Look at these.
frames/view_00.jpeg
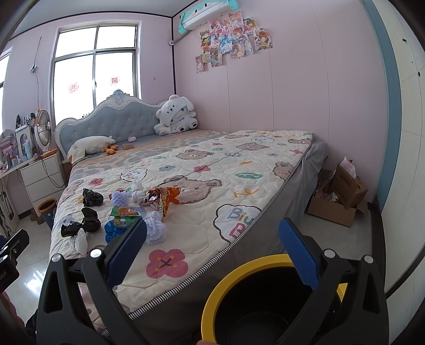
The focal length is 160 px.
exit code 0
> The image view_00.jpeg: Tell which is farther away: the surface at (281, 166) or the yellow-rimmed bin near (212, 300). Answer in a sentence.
Of the surface at (281, 166) and the yellow-rimmed bin near (212, 300), the one farther from the camera is the surface at (281, 166).
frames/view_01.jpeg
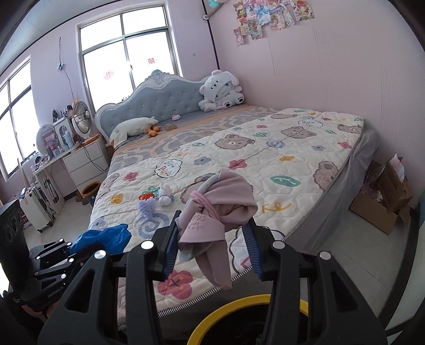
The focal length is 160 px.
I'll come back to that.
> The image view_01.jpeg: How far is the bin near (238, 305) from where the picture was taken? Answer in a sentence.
From where the picture was taken, the bin near (238, 305) is about 24.0cm away.
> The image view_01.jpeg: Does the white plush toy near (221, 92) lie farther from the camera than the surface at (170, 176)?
yep
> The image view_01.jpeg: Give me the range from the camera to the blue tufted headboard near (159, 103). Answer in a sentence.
Seen from the camera, the blue tufted headboard near (159, 103) lies at a depth of 205.8cm.
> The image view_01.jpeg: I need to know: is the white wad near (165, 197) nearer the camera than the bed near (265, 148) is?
yep
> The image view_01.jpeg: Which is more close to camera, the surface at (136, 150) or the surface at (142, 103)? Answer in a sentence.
Between the surface at (136, 150) and the surface at (142, 103), the lens is nearest to the surface at (136, 150).
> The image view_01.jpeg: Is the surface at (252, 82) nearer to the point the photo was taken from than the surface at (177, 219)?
nope
